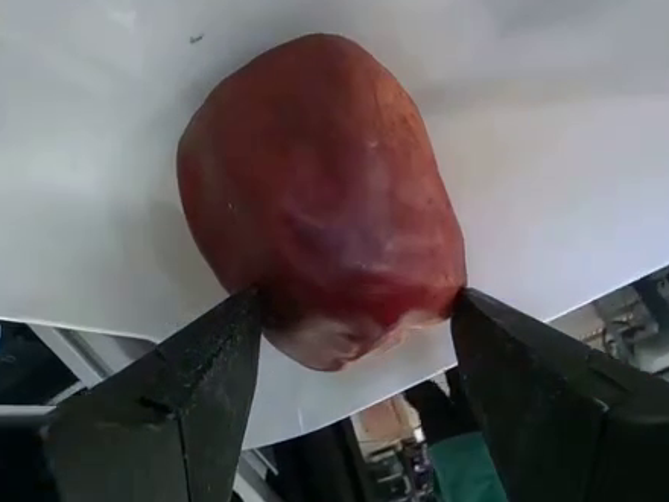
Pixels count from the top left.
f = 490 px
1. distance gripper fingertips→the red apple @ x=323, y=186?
32 millimetres
